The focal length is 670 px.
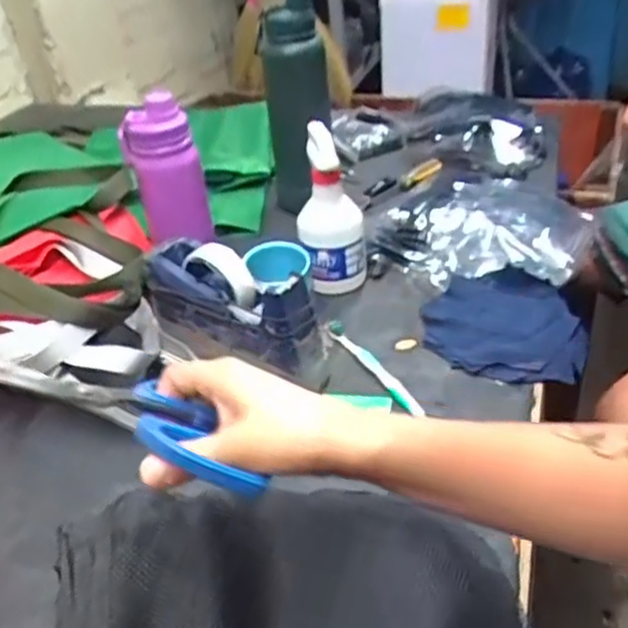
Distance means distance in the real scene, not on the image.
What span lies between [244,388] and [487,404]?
13.44 inches

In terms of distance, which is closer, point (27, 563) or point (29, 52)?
point (27, 563)

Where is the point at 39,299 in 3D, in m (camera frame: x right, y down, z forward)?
(-0.277, -0.015, 0.677)

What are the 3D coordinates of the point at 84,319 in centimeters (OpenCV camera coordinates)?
(-23.8, 0.6, 69.4)

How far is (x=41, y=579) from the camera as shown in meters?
0.503

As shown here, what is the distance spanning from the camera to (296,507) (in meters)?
0.462

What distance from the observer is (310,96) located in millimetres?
1049

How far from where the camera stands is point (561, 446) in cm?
36.5

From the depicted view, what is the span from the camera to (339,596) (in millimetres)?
435

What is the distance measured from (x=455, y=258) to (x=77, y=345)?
44.8 centimetres

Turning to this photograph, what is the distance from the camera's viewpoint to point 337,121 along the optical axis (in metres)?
1.204

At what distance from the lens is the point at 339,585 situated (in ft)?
1.443

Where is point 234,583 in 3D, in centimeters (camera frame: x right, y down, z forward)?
(-5.0, 17.0, 42.4)

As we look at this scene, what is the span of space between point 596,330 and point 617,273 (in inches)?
4.31

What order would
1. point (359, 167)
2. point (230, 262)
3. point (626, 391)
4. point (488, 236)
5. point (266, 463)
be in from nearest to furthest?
1. point (266, 463)
2. point (230, 262)
3. point (488, 236)
4. point (626, 391)
5. point (359, 167)

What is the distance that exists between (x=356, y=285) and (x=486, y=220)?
0.194m

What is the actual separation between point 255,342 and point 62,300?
20.7cm

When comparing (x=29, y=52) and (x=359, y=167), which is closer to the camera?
(x=359, y=167)

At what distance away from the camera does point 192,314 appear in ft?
2.232

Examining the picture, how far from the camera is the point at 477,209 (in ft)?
2.880

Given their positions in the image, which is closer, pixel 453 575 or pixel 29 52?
pixel 453 575

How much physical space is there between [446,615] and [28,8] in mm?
1539

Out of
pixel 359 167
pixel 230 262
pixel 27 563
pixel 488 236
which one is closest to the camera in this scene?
pixel 27 563
